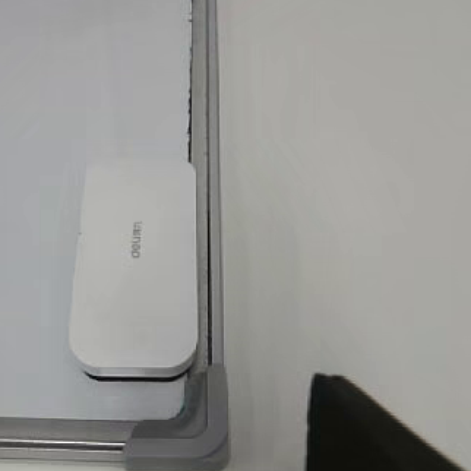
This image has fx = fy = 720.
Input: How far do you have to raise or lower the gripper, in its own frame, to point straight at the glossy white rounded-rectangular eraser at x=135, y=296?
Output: down 9.6 cm
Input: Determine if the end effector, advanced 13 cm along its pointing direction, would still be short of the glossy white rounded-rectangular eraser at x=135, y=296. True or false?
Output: true
